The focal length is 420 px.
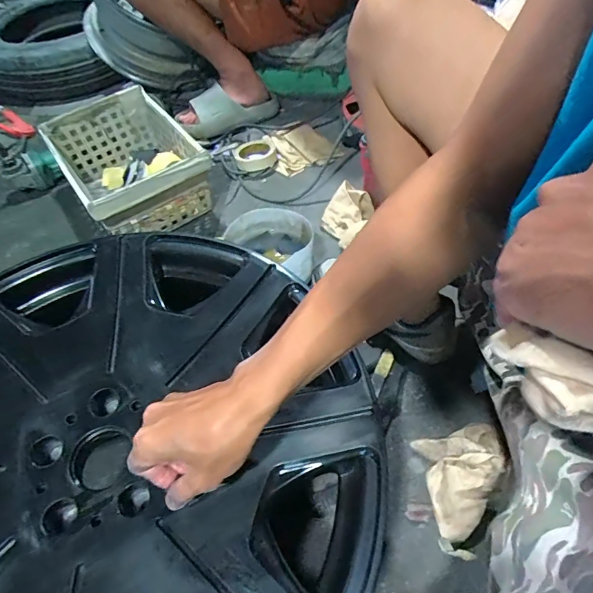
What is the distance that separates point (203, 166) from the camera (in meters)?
0.802

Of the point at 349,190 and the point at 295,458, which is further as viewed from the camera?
the point at 349,190

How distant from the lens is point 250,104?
1.086m

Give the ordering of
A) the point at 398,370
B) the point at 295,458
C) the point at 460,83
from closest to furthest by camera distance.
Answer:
the point at 295,458 → the point at 460,83 → the point at 398,370

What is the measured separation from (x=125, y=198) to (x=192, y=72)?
63.0 cm

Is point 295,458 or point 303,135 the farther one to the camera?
point 303,135

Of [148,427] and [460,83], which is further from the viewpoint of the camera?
[460,83]

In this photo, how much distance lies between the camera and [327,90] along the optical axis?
1165 mm

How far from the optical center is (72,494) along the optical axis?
39.8cm

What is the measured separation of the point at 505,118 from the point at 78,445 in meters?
0.455

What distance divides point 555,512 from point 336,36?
113.3cm

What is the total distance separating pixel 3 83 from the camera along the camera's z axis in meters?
1.153

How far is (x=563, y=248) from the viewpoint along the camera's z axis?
138 millimetres

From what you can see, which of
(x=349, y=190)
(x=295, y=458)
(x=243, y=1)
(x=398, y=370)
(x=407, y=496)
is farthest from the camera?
(x=243, y=1)

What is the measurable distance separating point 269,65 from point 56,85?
601 mm

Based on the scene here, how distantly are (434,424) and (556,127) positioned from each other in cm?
49.4

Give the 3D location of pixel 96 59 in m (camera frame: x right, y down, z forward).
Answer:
(-0.530, -0.629, 1.126)

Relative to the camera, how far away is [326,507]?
565 mm

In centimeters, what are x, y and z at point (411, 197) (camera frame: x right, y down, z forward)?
(7.9, -6.8, 29.3)

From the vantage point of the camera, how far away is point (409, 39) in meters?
0.420

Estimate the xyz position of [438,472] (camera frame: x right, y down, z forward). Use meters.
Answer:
(0.194, 0.241, 0.580)

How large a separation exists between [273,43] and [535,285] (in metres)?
1.074

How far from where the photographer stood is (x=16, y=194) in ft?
3.245
